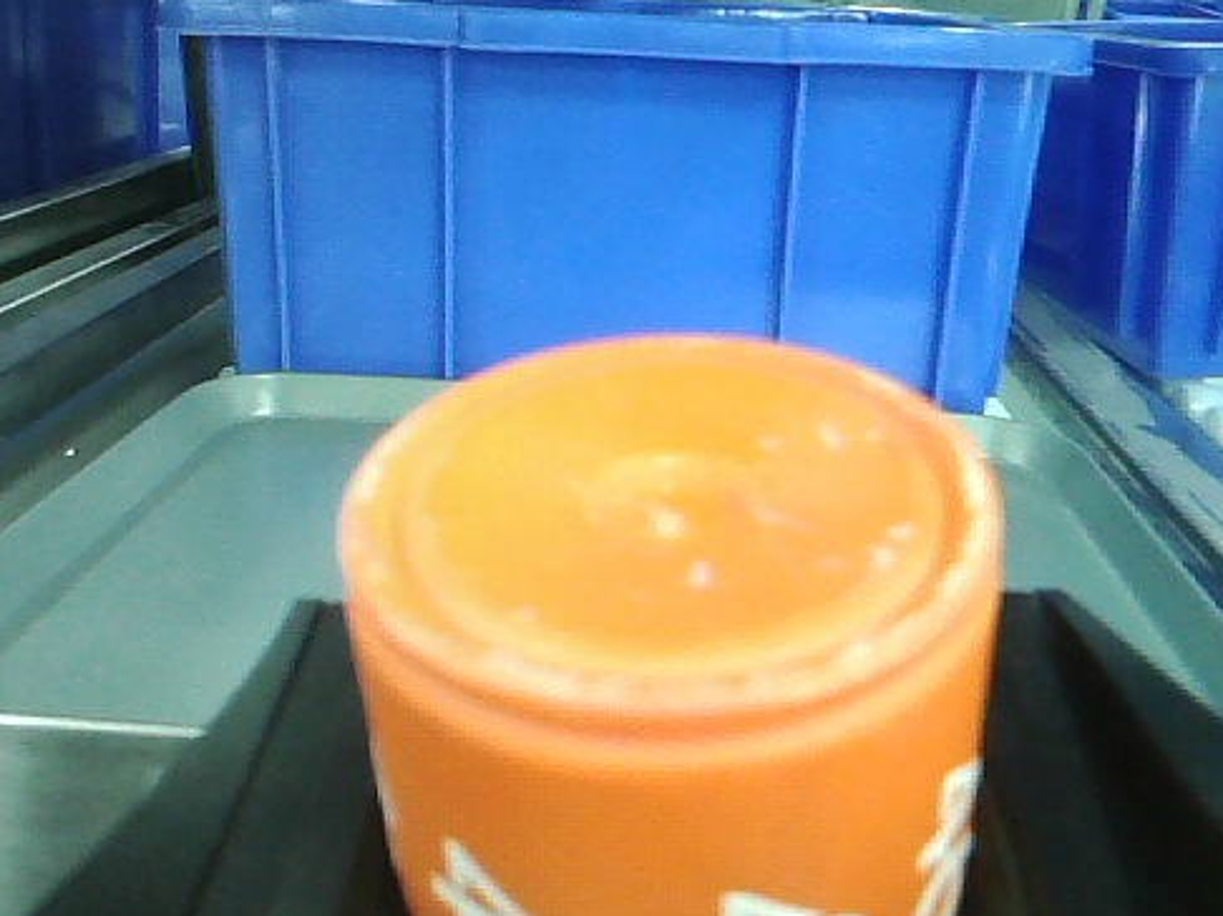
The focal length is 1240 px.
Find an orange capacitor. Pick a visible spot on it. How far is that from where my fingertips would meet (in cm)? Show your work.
Where the fingertips would meet: pixel (665, 649), depth ≈ 12.0 cm
Orange capacitor: pixel (670, 632), depth ≈ 7.2 cm
Forward = object depth - fingertip depth = 7.2 - 12.0 = -4.8 cm
Right of the fingertips ≈ 0.0 cm
Down from the fingertips ≈ -1.3 cm
Distance = sqrt(forward^2 + right^2 + down^2) = sqrt((-4.8)^2 + 0.0^2 + (-1.3)^2) = 5.0 cm
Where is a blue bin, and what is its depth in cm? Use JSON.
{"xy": [615, 179], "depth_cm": 49.0}
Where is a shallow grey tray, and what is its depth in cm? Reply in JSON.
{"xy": [86, 595], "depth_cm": 37.0}
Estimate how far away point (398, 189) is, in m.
0.491
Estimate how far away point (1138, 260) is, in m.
0.649
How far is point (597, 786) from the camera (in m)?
0.066
